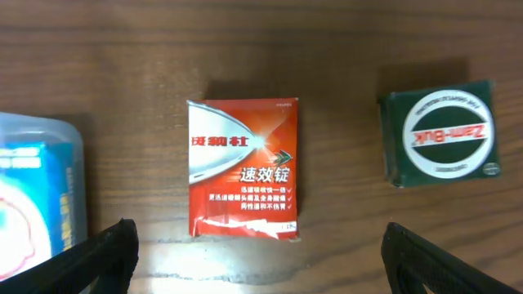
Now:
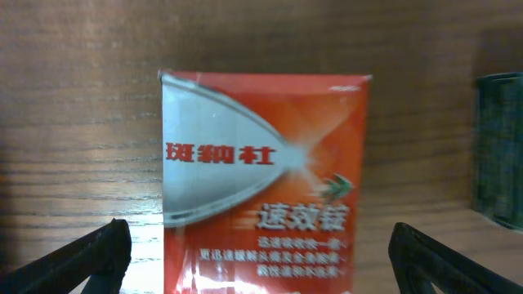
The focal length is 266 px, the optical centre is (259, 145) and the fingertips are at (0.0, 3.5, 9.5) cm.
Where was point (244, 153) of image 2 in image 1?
[232, 140]
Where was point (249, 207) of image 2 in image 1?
[235, 170]
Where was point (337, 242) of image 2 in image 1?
[284, 188]
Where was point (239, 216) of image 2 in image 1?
[230, 174]
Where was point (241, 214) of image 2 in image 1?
[231, 173]
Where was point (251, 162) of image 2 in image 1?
[236, 145]
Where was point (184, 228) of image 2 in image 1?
[200, 182]
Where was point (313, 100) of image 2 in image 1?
[267, 111]
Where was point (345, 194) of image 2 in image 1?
[286, 161]
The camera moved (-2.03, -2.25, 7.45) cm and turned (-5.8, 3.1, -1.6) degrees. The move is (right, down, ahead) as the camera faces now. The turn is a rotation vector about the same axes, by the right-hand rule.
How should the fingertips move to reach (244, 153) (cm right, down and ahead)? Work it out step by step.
In image 1: (232, 140)
Lens distortion: small
Without the rotation = (232, 140) rotated by (5.8, -3.1, 1.6) degrees = (218, 112)
Disparity in y = 112 − 153 = -41 px
Pixels from centre = 112 − 145 = -33 px
Depth = (focal length × move down − pixels from centre × move ahead) / disparity = (266 × (-2.25) − (-33) × 7.45) / (-41) = (-598.5 − (-245.85)) / (-41) = -352.65 / (-41) = 8.6 cm
Right of the camera = (x − centre x) × depth / focal length = (244 − 259) × 8.6 / 266 = -0.5 cm
Down from the camera = (y − centre y) × depth / focal length = (153 − 145) × 8.6 / 266 = 0.3 cm
Offset = (right, down, depth) − fingertips = (-0.5, 0.3, 8.6) − (0.0, 3.5, 9.5) = (-0.5, -3.2, -0.9) cm
If I closed now, would that point be between the fingertips? no
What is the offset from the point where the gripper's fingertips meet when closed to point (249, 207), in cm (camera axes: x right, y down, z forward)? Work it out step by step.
In image 1: (235, 170)
Lens distortion: small
Without the rotation = (235, 170) rotated by (5.8, -3.1, 1.6) degrees = (220, 142)
Disparity in y = 142 − 207 = -65 px
Pixels from centre = 142 − 145 = -3 px
Depth = (focal length × move down − pixels from centre × move ahead) / disparity = (266 × (-2.25) − (-3) × 7.45) / (-65) = (-598.5 − (-22.35)) / (-65) = -576.15 / (-65) = 8.9 cm
Right of the camera = (x − centre x) × depth / focal length = (249 − 259) × 8.9 / 266 = -0.3 cm
Down from the camera = (y − centre y) × depth / focal length = (207 − 145) × 8.9 / 266 = 2.1 cm
Offset = (right, down, depth) − fingertips = (-0.3, 2.1, 8.9) − (0.0, 3.5, 9.5) = (-0.3, -1.4, -0.6) cm
If I closed now, would that point be between the fingertips? maybe
